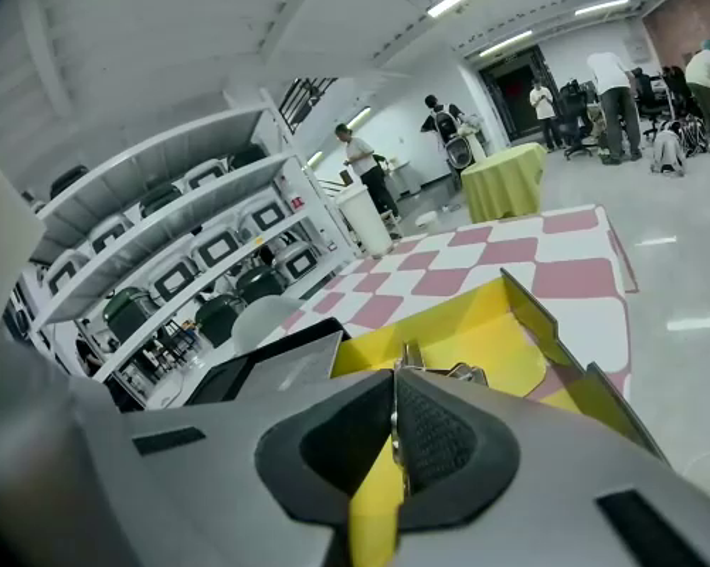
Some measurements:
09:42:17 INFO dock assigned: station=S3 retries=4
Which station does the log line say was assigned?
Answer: S3
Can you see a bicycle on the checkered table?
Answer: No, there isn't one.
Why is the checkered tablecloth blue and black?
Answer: It isn't; it's pinkish-red and white.
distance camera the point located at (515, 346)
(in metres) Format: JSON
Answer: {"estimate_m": 0.15}
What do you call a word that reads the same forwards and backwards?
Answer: It is called a palindrome.
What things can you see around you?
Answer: Shelves of bins, tables, a yellow tray, people, chairs, ceiling lights
